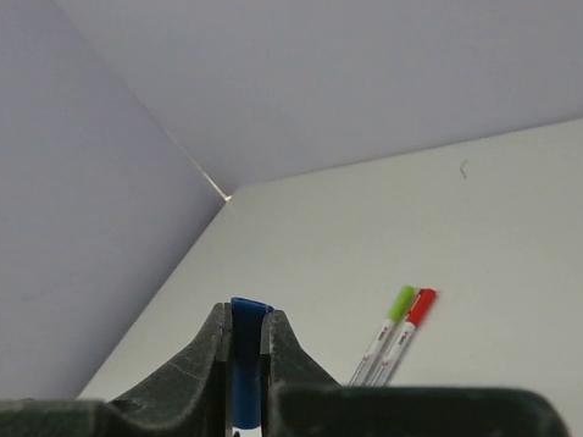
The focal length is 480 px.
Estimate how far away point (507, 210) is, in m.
0.477
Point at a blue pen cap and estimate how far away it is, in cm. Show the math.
Position in the image: (249, 313)
Edges: (251, 300), (251, 427)
Apparent size = 427 - 300 = 127 px
True size ≈ 4.1 cm
Distance from the camera = focal length * true size / apparent size = 480 * 4.1 / 127 = 15.5 cm
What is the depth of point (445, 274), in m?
0.468
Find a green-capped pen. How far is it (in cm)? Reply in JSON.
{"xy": [404, 299], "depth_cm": 46.6}
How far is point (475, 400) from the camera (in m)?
0.034
